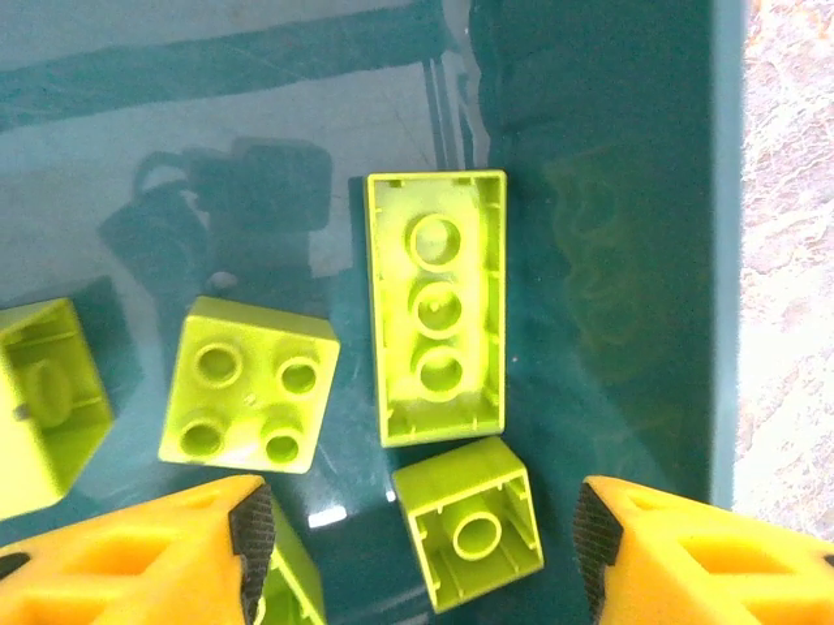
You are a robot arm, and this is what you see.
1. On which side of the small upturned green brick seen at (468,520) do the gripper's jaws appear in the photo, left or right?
left
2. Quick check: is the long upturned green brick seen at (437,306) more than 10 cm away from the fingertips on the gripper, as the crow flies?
No
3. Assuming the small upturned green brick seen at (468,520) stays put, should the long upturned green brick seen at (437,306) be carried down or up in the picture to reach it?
down
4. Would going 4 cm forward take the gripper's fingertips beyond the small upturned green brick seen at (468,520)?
Yes
